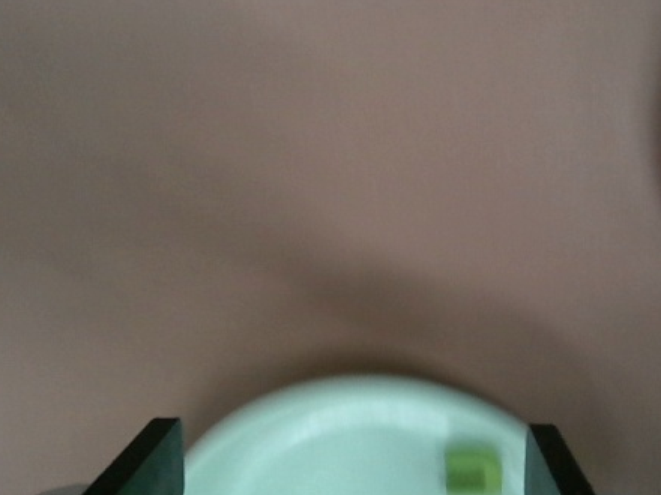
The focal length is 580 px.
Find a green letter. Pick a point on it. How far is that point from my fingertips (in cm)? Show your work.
Where the fingertips would meet: pixel (355, 451), depth ≈ 16.4 cm
Green letter: pixel (470, 470), depth ≈ 24.4 cm
Ahead = object depth - fingertip depth = 24.4 - 16.4 = 8.0 cm
Right of the fingertips ≈ 4.3 cm
Down from the fingertips ≈ 3.8 cm
Straight-line distance = √(ahead² + right² + down²) = √(8.0² + 4.3² + 3.8²) = 9.8 cm
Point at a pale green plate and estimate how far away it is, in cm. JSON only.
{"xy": [358, 467], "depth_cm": 24.7}
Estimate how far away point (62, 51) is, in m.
0.224
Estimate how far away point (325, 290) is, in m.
0.239
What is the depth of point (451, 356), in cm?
24.1
